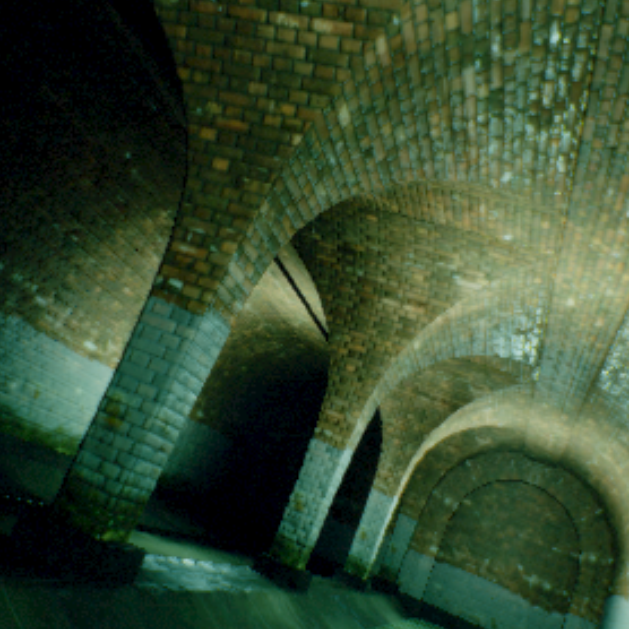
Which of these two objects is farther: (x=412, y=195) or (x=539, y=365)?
(x=539, y=365)

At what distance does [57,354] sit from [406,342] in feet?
18.5

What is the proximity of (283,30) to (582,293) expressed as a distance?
4890 millimetres

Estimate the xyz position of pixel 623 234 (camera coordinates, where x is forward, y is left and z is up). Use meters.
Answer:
(6.67, -2.80, 0.73)

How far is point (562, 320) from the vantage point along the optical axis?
29.8 feet

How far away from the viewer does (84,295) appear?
451 inches

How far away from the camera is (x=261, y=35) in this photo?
4.88m

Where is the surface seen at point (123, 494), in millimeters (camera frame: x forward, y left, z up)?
(4638, 1241, -1160)

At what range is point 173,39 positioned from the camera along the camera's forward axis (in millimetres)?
5166

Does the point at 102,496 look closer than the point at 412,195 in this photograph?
Yes

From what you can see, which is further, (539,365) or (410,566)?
(410,566)

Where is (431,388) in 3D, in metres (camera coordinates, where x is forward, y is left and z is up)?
(13.68, -2.17, -1.38)

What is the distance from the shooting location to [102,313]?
12.1 metres

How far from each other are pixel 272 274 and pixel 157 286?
7.12 meters

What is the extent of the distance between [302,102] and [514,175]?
240cm

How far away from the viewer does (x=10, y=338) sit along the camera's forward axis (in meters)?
10.3

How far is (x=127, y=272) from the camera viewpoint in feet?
39.0

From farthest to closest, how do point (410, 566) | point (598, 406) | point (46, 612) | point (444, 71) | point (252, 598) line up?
point (410, 566), point (598, 406), point (252, 598), point (444, 71), point (46, 612)

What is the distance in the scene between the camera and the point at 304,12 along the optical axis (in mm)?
4703

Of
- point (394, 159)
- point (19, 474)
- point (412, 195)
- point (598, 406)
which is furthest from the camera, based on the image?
point (598, 406)

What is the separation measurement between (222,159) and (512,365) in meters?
8.12

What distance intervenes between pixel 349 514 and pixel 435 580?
2689 millimetres

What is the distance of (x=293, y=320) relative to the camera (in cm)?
1447
